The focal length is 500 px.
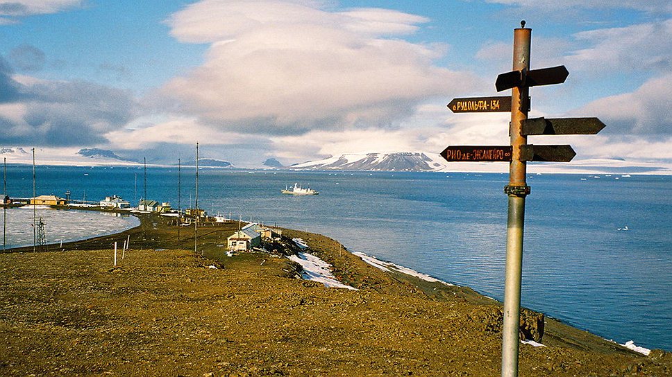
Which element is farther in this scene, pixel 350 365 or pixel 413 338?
pixel 413 338

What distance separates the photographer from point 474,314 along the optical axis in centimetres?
2139

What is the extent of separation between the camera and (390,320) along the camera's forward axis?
2039 centimetres

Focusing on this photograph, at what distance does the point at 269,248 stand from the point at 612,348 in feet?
101

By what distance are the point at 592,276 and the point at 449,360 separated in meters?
47.5

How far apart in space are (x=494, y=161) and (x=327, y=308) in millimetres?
15511

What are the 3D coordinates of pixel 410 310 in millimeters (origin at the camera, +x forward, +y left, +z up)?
(22484, -3378, -5514)

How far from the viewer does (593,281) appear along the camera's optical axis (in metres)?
53.7

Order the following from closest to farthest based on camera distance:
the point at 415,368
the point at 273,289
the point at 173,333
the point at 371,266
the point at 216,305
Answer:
the point at 415,368 → the point at 173,333 → the point at 216,305 → the point at 273,289 → the point at 371,266

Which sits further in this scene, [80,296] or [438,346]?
[80,296]

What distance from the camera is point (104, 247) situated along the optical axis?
5328 cm

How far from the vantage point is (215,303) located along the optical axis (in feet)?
73.6

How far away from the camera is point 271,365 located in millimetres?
14609

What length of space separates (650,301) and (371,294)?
34655 mm

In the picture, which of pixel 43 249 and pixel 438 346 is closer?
pixel 438 346

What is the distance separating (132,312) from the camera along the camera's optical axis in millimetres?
20625

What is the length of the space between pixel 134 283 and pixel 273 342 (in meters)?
12.6

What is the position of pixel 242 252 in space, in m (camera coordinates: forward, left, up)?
(44.94, 8.45, -5.81)

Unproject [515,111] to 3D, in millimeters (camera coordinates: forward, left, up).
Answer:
(7824, -2826, 1219)

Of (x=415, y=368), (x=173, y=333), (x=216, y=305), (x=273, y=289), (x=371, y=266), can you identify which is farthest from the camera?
(x=371, y=266)

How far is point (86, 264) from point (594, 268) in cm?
5541

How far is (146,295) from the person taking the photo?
77.7 feet

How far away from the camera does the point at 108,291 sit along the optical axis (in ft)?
79.4
